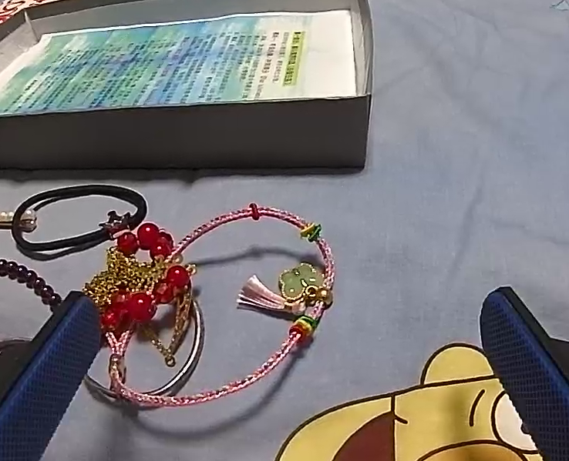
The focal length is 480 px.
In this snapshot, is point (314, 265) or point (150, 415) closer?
point (150, 415)

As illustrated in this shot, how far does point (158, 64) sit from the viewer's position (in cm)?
29.7

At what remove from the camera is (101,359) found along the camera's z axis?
14.9 centimetres

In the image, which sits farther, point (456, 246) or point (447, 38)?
point (447, 38)

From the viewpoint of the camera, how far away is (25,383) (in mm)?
74

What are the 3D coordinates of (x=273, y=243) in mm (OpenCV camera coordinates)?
(-4, 5, 176)

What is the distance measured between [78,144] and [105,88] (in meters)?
0.091

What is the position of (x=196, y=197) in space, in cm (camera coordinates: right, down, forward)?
(-3.7, -1.4, 19.8)

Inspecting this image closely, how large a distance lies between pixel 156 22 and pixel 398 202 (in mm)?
267

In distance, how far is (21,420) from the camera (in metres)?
0.070

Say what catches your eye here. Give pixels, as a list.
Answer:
- pink cord bracelet (250,301)

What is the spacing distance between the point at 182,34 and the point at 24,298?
236 millimetres

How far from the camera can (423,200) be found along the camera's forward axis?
0.612 feet

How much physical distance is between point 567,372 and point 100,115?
0.636ft

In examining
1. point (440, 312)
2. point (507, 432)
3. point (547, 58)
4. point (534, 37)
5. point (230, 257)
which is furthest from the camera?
point (534, 37)

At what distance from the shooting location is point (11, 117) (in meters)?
0.198

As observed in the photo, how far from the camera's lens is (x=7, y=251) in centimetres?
18.5

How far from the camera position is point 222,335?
0.152 metres
